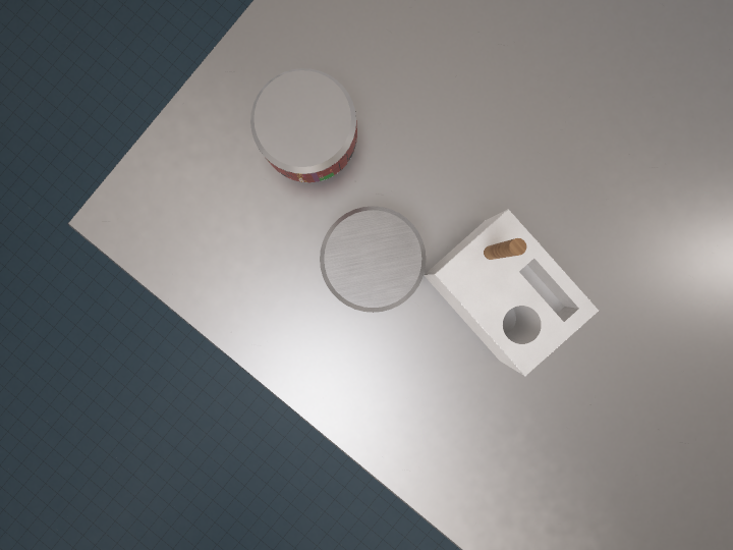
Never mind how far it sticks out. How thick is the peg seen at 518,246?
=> 0.4 in
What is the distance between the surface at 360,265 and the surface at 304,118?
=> 4.9 in
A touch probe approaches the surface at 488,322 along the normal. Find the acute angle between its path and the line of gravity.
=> 1°
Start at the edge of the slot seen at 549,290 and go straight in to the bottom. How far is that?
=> 0.8 in
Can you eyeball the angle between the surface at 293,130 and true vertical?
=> 90°
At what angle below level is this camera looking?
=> 89°
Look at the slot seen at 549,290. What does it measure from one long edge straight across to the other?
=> 0.6 in
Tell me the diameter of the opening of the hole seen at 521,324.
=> 1.1 in
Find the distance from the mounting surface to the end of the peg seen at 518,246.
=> 1.9 in
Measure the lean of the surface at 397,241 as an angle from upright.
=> 90°
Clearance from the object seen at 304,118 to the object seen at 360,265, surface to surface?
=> 1.5 in
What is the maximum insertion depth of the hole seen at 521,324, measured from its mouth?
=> 1.7 in
